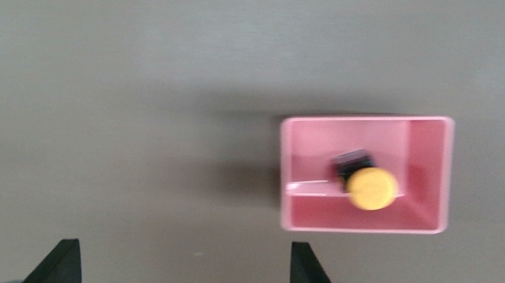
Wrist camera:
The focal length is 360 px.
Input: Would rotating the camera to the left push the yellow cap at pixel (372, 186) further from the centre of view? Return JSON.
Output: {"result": "yes"}
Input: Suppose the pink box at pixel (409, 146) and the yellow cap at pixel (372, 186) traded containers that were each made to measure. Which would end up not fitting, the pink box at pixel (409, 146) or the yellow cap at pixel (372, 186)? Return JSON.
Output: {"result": "the pink box"}
